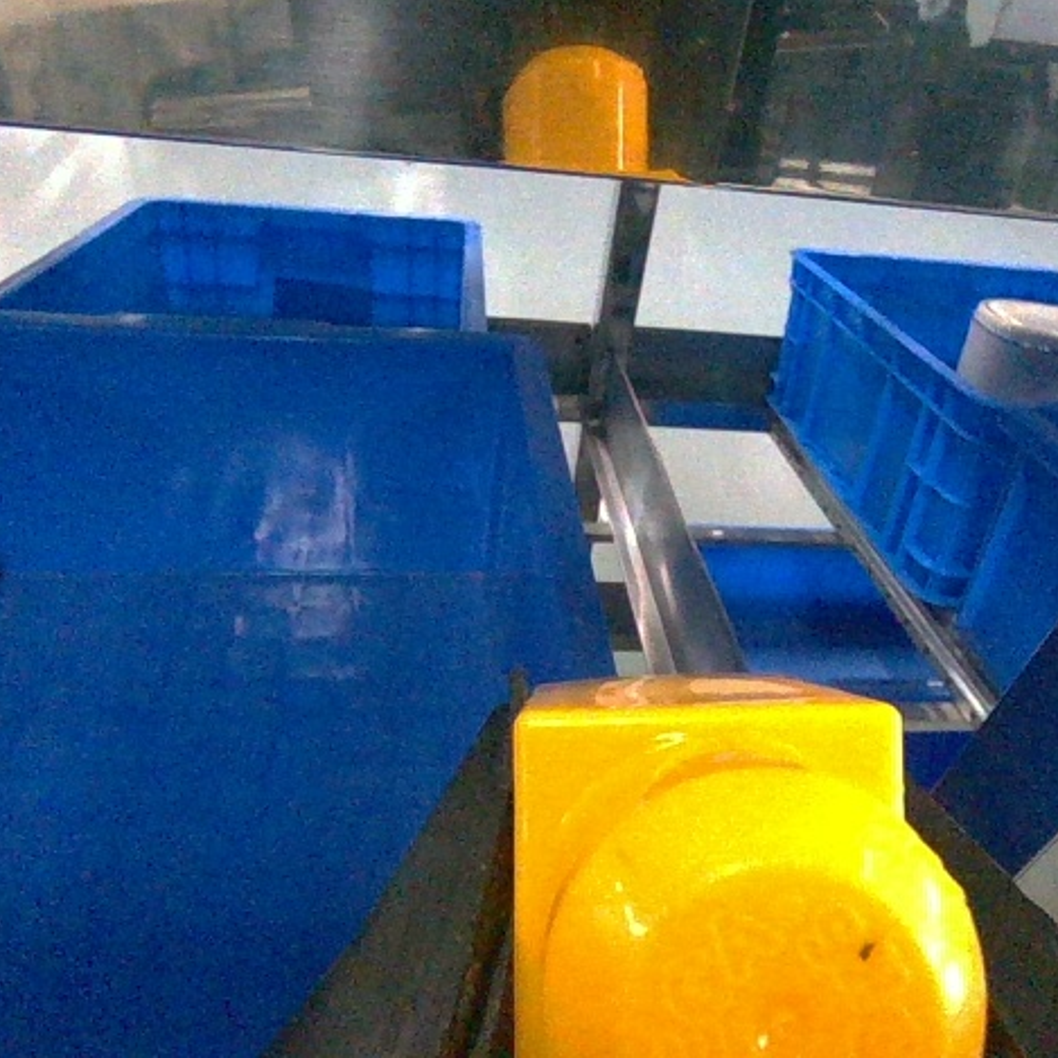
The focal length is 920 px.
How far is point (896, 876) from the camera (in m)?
0.061
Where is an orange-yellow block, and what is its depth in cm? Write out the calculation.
Pixel: (732, 880)
Edge pixels: (515, 867), (944, 867)
Size in the image = 944 - 515 = 429 px
Physical size ~ 3.1 cm
Distance = focal length * physical size / size in the image = 920 * 3.1 / 429 = 6.6 cm
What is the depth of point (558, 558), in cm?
37.4
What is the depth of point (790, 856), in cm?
6.0
